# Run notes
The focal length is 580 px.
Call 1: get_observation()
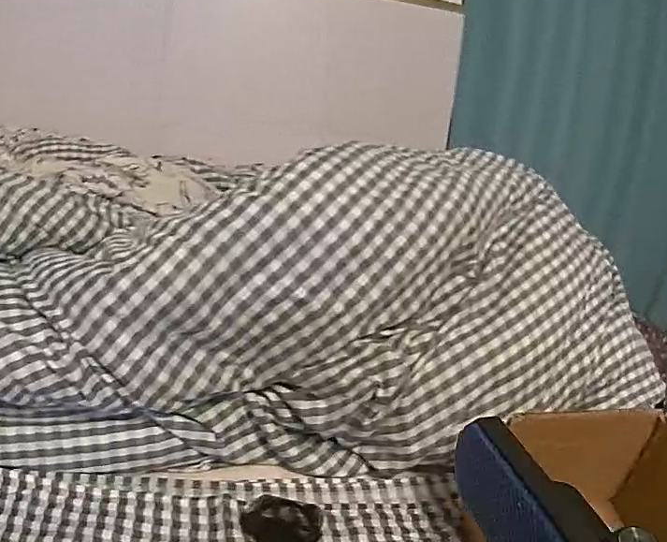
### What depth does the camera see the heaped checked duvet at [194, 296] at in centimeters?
52.1 cm

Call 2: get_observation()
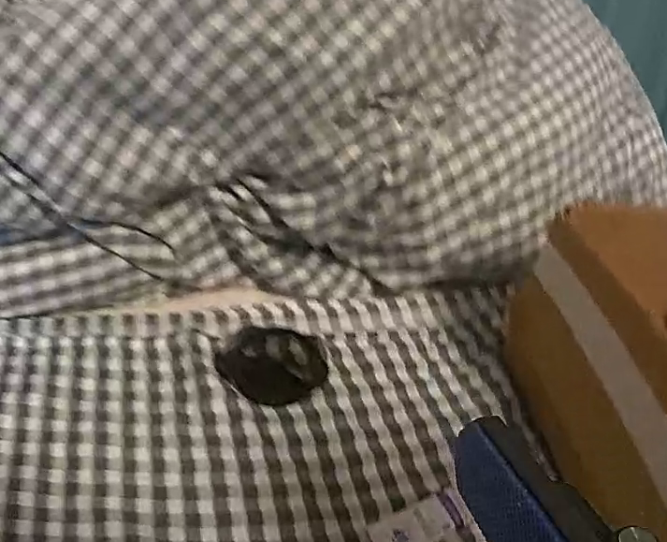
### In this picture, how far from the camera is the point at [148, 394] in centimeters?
38.6 cm

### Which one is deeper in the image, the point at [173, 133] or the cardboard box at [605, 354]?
The point at [173, 133]

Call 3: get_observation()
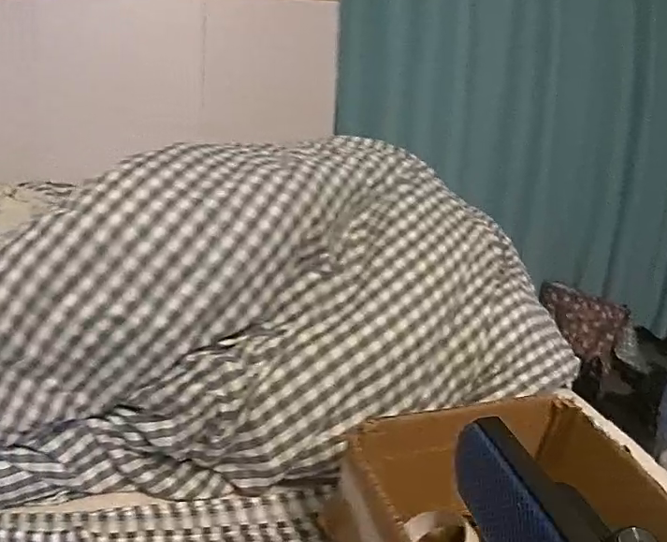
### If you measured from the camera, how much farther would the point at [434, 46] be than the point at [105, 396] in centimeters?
98.8 cm

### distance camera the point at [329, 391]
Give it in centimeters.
55.9 cm

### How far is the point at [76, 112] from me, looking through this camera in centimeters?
117.8 cm

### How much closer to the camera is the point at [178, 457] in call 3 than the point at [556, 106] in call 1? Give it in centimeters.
101.3 cm

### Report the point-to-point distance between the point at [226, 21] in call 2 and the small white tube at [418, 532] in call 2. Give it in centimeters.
35.8 cm

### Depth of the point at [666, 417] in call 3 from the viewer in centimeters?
164.0 cm

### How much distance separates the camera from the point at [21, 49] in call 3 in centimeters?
107.8 cm

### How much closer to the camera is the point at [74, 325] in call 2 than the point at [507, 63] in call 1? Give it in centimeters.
106.2 cm

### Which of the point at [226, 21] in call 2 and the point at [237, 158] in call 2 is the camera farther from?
The point at [237, 158] in call 2

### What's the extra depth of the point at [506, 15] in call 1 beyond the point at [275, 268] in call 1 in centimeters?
87.1 cm

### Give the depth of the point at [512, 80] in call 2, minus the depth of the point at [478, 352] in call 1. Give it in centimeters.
-11.8 cm

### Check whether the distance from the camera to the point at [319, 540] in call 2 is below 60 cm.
Yes

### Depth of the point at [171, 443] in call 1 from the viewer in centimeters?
58.0 cm

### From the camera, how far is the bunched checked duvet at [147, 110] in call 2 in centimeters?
37.3 cm

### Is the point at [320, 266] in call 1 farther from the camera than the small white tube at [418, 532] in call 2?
Yes

